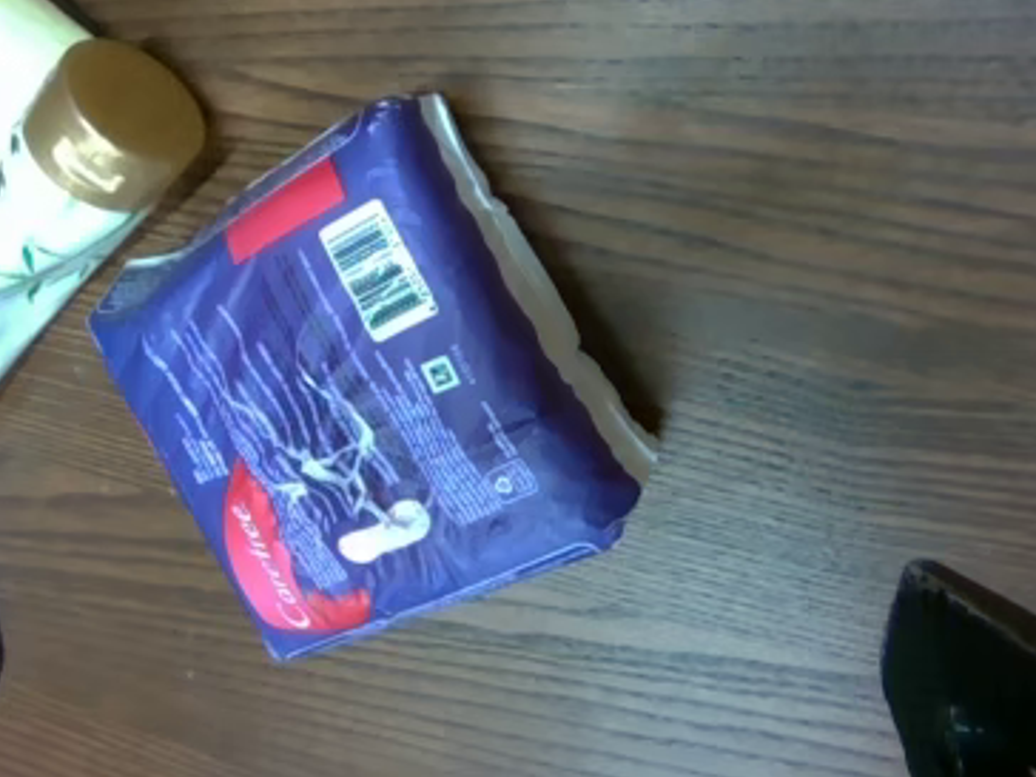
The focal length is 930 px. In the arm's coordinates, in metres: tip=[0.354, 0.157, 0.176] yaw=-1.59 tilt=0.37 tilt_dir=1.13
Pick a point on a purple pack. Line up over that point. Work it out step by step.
Purple pack: pixel (357, 379)
Where the gripper would land: (655, 228)
Error right in the image ~ -0.065 m
Error up in the image ~ -0.032 m
Image right, in the arm's axes = (cos(yaw), sin(yaw)) = (cos(-1.59), sin(-1.59)) = (-0.019, -1.000)
Image up, in the arm's axes = (-sin(yaw), cos(yaw)) = (1.000, -0.019)
Move = error right * image right + error up * image up = -0.065 * (-0.019, -1.000) + (-0.032) * (1.000, -0.019) = (-0.031, 0.066) m
New position = tip + move = (0.354, 0.157) + (-0.031, 0.066) = (0.323, 0.223) m
Length of the move = sqrt((-0.031)**2 + 0.066**2) = 0.073 m
Already lined up (within 0.02 m)? 0.073 >= 0.02, so no
